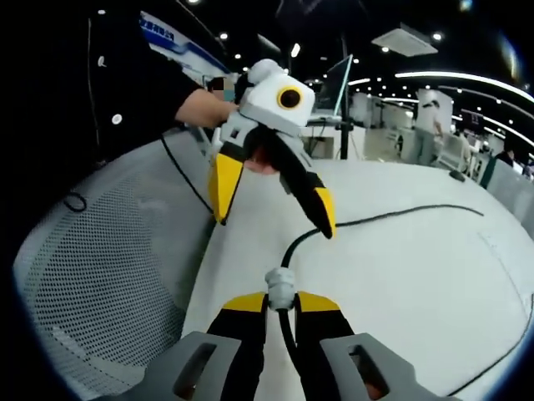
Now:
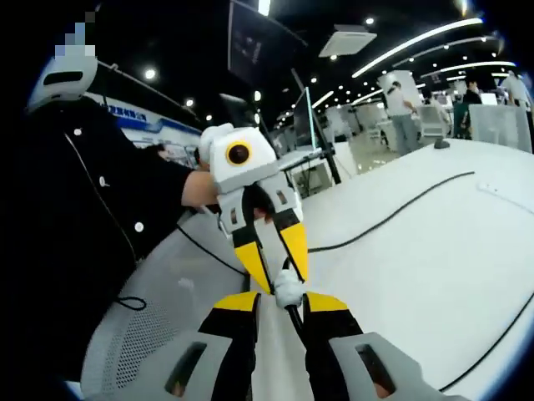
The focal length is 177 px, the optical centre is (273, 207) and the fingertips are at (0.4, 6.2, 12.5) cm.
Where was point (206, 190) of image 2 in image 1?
[209, 112]
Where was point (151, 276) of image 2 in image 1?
[110, 183]
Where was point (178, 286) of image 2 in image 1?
[140, 206]
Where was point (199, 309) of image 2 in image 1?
[157, 240]
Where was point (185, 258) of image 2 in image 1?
[158, 177]
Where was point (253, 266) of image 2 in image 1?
[223, 202]
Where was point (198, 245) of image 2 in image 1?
[176, 165]
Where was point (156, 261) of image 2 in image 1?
[123, 167]
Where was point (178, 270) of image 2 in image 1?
[145, 186]
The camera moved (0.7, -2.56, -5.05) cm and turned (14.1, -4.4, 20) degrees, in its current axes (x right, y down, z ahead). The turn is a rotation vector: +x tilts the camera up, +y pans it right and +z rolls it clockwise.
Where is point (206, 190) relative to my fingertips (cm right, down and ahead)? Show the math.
Same point in image 1: (209, 112)
Lens distortion: too large to triangulate
Depth by eye: about 31.5 cm
Right of the camera: about -12.5 cm
Down from the camera: about -3.2 cm
Offset = (right, down, depth) - fingertips = (-12.5, -3.2, 31.5) - (0.4, 6.2, 12.5) = (-12.9, -9.4, 19.0) cm
Would the fingertips close on that exact spot? no
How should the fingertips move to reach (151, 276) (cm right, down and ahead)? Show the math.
Same point in image 1: (110, 183)
Lens distortion: too large to triangulate
Depth by eye: about 20.5 cm
Right of the camera: about -18.3 cm
Down from the camera: about 10.5 cm
Offset = (right, down, depth) - fingertips = (-18.3, 10.5, 20.5) - (0.4, 6.2, 12.5) = (-18.7, 4.3, 8.0) cm
Would the fingertips close on that exact spot? no
